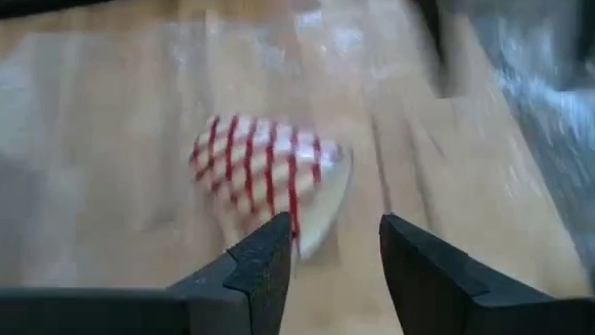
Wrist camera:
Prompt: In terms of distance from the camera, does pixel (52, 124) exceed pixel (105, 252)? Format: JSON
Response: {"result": true}

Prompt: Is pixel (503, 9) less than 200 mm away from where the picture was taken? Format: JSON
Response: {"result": false}

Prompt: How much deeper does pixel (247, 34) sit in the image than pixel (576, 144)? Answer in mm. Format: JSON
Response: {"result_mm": 101}

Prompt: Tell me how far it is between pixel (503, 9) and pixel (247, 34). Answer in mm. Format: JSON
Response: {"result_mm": 284}

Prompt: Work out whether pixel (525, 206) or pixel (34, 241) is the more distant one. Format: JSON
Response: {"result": "pixel (34, 241)"}

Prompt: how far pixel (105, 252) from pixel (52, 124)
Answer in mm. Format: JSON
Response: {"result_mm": 173}

